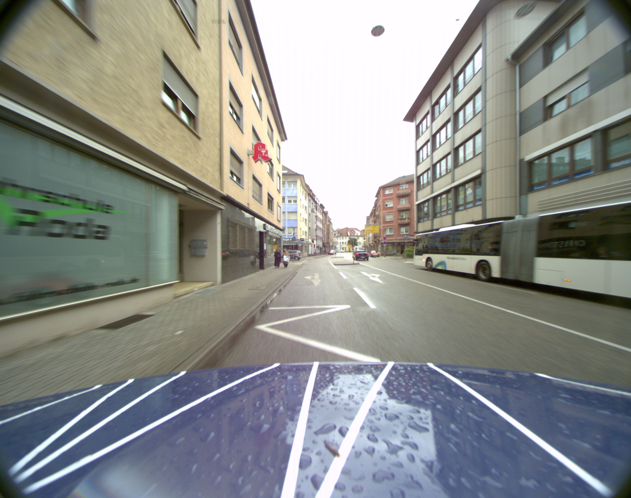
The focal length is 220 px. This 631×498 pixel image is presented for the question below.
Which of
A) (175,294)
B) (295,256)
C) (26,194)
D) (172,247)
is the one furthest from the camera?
(295,256)

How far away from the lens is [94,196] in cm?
408

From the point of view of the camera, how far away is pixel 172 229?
20.4ft

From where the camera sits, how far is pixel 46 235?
11.1 feet

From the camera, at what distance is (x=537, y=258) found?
7792 mm

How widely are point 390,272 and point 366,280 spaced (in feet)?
12.4

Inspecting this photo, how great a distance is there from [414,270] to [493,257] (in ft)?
20.3

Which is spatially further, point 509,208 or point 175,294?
point 509,208

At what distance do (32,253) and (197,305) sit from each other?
139 inches

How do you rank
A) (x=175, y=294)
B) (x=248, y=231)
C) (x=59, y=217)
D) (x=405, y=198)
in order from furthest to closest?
1. (x=405, y=198)
2. (x=248, y=231)
3. (x=175, y=294)
4. (x=59, y=217)

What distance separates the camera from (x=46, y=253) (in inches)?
132

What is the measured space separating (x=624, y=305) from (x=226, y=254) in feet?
44.7

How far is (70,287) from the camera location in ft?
12.0

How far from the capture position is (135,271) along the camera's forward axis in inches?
198

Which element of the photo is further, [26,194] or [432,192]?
[432,192]

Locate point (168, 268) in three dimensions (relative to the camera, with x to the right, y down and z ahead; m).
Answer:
(-4.04, 0.46, 6.03)

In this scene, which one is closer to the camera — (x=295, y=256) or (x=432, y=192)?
(x=432, y=192)

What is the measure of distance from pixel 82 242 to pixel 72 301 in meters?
0.99

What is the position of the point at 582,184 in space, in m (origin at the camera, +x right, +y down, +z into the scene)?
(12.89, -3.26, 10.76)

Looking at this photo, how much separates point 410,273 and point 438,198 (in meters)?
12.3

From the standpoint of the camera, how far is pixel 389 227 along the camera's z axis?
2044 inches

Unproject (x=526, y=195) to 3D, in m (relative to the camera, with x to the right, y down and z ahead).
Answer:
(12.97, -3.49, 13.72)

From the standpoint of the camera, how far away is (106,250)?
4273mm
